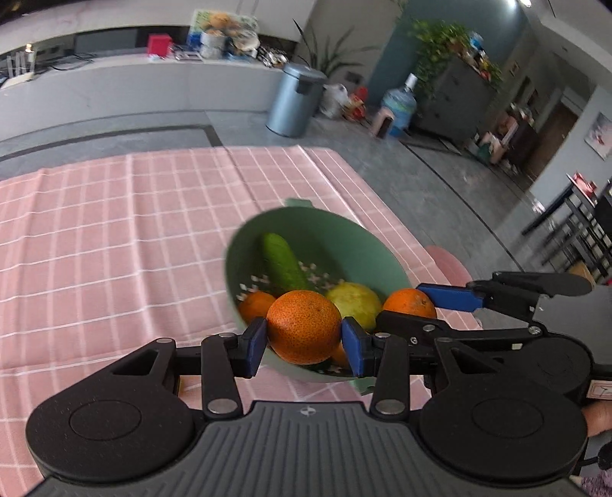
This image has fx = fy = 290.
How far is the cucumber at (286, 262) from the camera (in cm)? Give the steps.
True size ≈ 3.1 cm
Endpoints: (269, 272), (296, 257)
Size in the image = sqrt((296 - 269)^2 + (272 - 257)^2) = 31 px
Depth = focal length * true size / size in the image = 290 * 3.1 / 31 = 29.0 cm
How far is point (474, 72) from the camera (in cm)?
197.2
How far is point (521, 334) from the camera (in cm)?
10.7
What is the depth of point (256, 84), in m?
1.423
